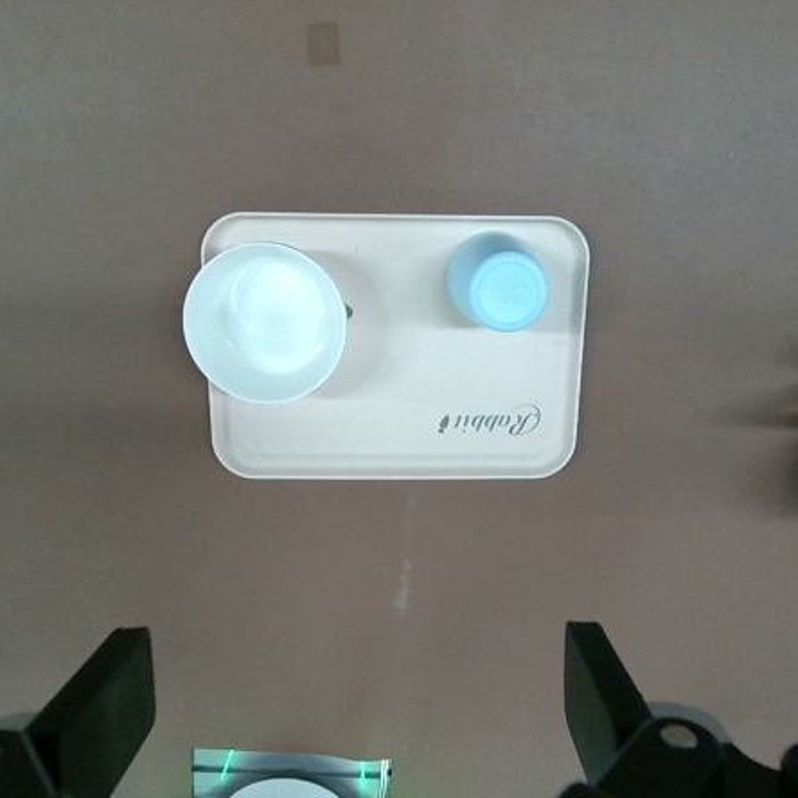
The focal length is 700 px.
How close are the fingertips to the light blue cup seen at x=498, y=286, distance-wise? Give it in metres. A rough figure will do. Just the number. 0.33
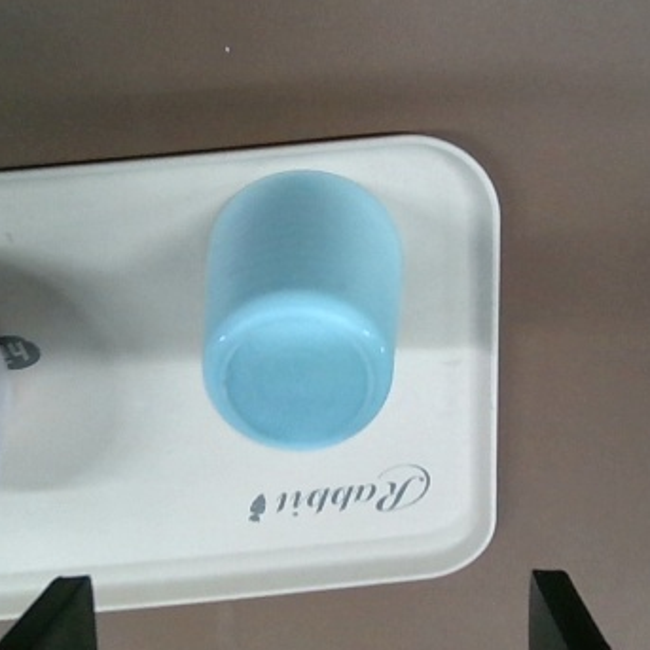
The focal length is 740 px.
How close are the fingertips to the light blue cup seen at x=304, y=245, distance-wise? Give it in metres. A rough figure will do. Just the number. 0.10
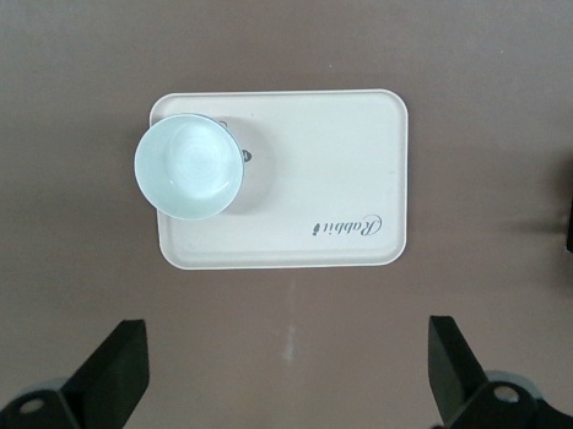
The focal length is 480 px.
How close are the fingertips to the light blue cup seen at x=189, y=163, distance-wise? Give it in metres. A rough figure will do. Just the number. 0.43
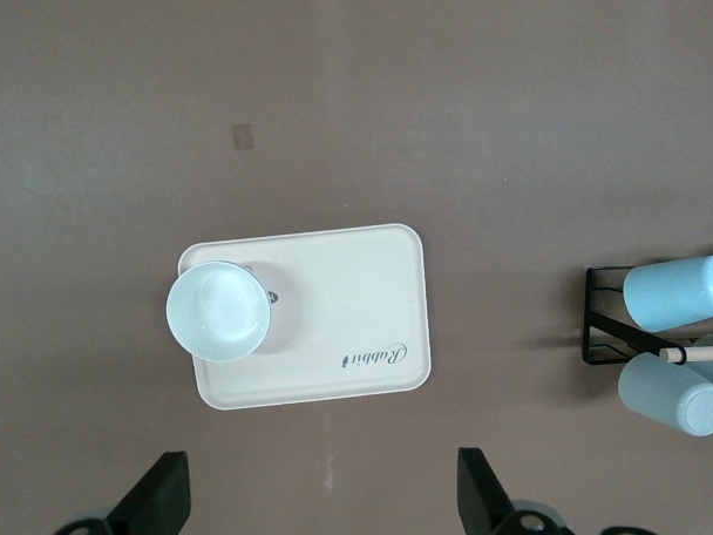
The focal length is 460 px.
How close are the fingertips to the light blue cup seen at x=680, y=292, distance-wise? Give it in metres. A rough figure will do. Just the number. 0.44
